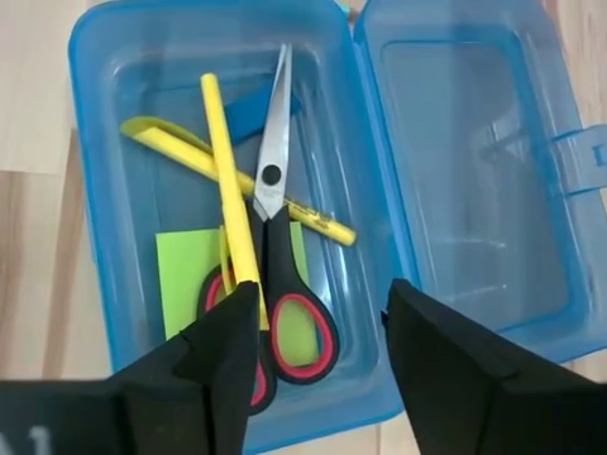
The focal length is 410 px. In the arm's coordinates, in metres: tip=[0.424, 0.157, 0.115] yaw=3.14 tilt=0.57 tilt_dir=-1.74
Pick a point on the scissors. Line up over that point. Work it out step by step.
Scissors: pixel (286, 290)
Going straight down, the gripper lands at: (283, 306)
Gap right in the image ~ 0.001 m
Gap up in the image ~ 0.008 m
Image right, in the arm's axes = (cos(yaw), sin(yaw)) = (cos(3.14), sin(3.14)) = (-1.000, 0.002)
Image up, in the arm's axes = (-sin(yaw), cos(yaw)) = (-0.002, -1.000)
Move = gap right * image right + gap up * image up = 0.001 * (-1.000, 0.002) + 0.008 * (-0.002, -1.000) = (-0.001, -0.008) m
Goal = tip + move = (0.424, 0.157) + (-0.001, -0.008) = (0.423, 0.149) m
Length of the move = sqrt((-0.001)**2 + (-0.008)**2) = 0.008 m
Lined up before moving (within 0.02 m)? 0.008 < 0.02, so yes
